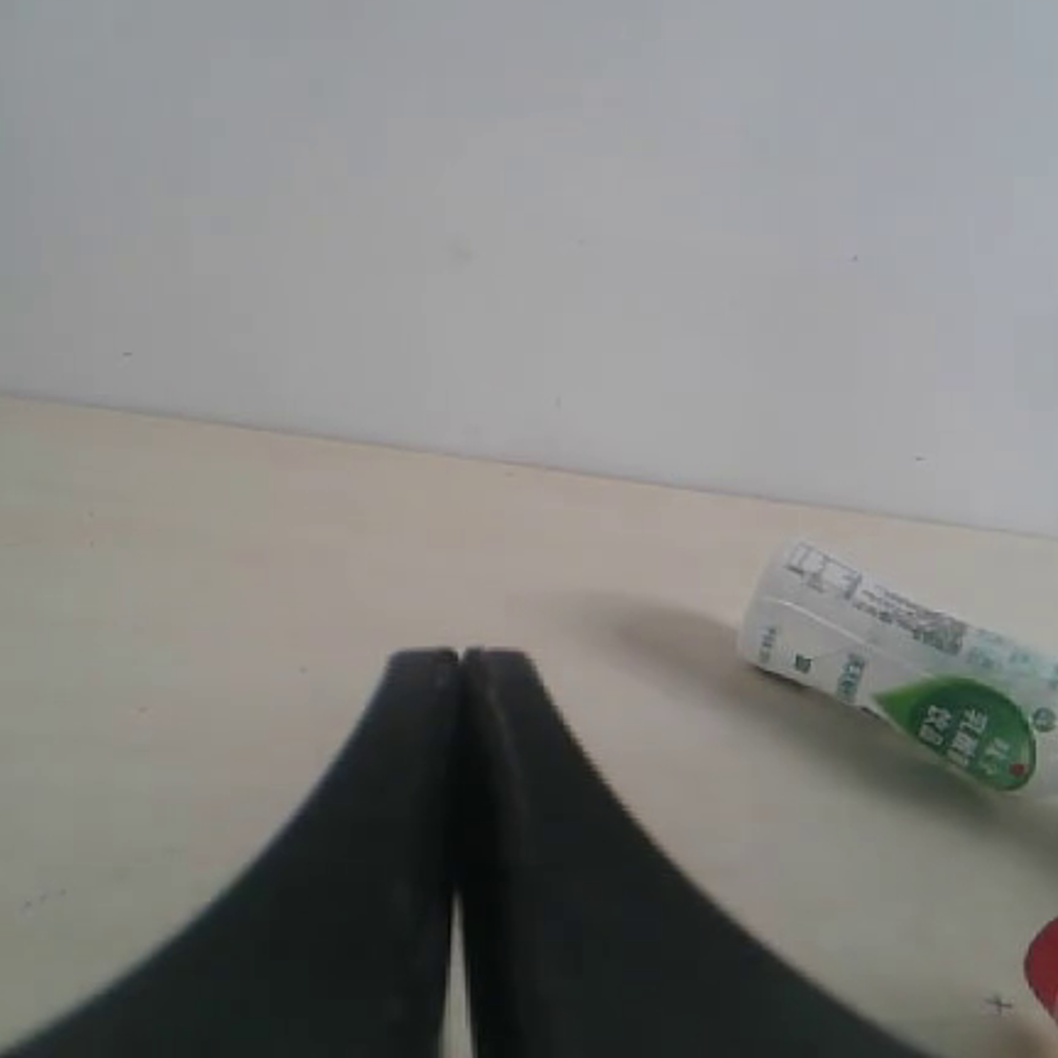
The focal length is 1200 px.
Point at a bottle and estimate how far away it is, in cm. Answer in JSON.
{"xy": [990, 704], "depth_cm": 51.2}
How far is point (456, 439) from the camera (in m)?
0.727
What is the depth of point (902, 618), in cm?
53.8
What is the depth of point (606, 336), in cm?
71.3
